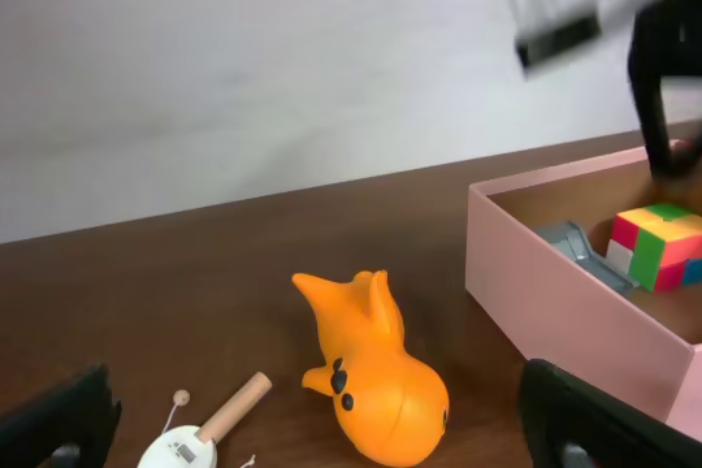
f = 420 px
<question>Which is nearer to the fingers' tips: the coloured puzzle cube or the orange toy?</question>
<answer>the orange toy</answer>
